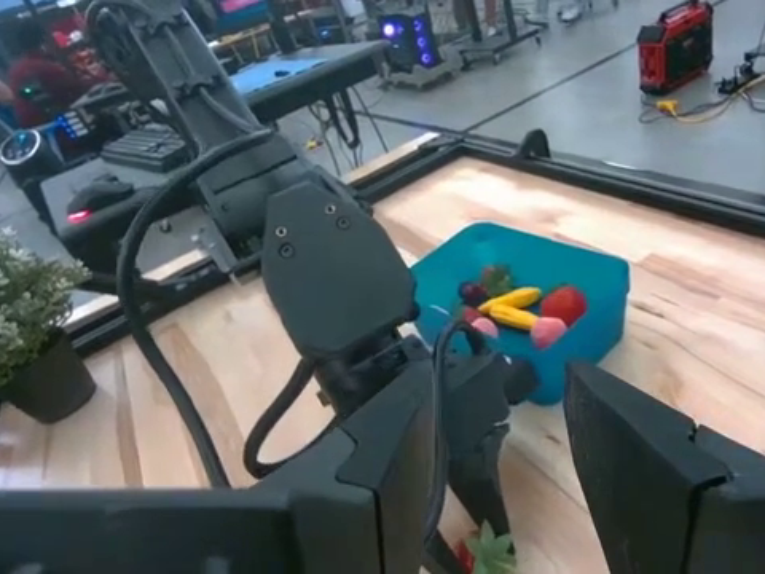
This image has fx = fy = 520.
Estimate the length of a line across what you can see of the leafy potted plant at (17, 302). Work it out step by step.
Physical size ≈ 17.1 cm
Endpoints: (17, 243), (17, 405)
Apparent size = 405 - 243 = 162 px
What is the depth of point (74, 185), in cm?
118.7
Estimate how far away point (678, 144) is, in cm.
271.5
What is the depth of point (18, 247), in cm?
50.3
